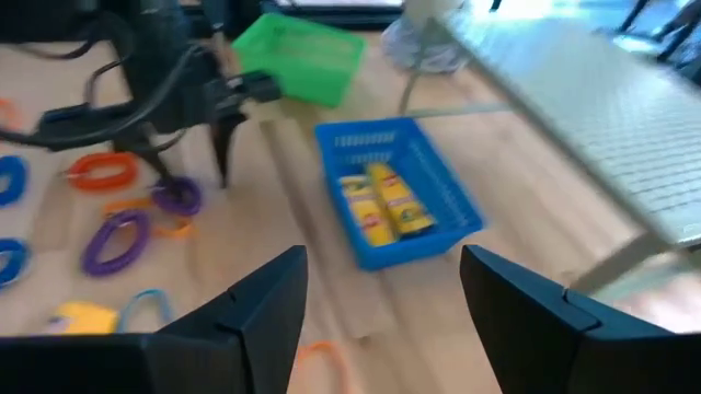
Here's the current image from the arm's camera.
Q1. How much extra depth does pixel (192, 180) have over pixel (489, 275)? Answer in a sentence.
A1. Depth-wise, pixel (192, 180) exceeds pixel (489, 275) by 26.2 centimeters.

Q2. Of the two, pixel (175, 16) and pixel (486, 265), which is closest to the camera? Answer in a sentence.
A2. When pixel (175, 16) and pixel (486, 265) are compared by distance to the camera, the closer is pixel (486, 265).

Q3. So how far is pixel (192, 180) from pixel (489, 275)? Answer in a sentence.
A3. The distance from pixel (192, 180) to pixel (489, 275) is 33.0 centimeters.

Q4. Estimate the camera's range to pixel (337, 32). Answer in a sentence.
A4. As far as I can tell, pixel (337, 32) is 51.3 centimeters from the camera.

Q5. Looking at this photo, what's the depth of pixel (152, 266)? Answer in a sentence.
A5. Looking through the camera, pixel (152, 266) is about 28.6 centimeters away.

